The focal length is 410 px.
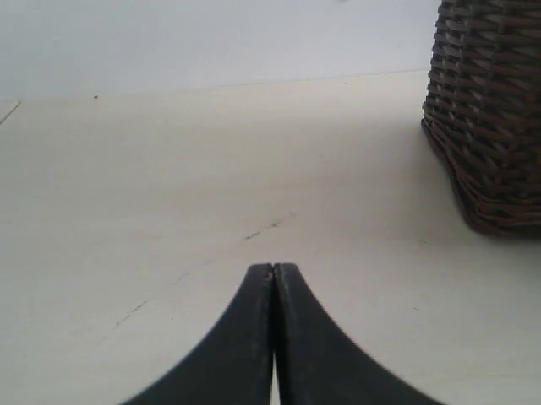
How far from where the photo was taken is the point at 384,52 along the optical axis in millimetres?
659

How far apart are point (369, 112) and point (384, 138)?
0.07 meters

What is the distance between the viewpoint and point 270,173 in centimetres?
45.6

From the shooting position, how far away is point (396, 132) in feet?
1.69

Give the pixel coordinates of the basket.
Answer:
[490, 110]

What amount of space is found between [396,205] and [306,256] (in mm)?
110

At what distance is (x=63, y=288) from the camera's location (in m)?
0.34

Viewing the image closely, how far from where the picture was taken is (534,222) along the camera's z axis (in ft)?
1.12

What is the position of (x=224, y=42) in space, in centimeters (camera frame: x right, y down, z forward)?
(-6.7, -21.4, 63.1)

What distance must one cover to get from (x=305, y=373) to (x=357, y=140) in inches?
18.03

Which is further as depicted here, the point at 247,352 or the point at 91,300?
the point at 91,300

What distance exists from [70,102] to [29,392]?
488 mm

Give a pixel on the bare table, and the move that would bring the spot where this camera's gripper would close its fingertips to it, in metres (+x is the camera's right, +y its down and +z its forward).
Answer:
[170, 169], offset (-0.114, -0.049, 0.356)

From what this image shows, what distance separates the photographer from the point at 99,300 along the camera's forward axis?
323 mm

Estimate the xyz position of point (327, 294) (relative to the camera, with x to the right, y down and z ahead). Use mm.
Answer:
(44, 84, 315)

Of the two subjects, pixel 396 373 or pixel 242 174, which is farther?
pixel 242 174

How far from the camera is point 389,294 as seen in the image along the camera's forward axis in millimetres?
312

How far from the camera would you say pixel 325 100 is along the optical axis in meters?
0.60

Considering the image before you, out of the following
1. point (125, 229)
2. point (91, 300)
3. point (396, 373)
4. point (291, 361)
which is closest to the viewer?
point (291, 361)
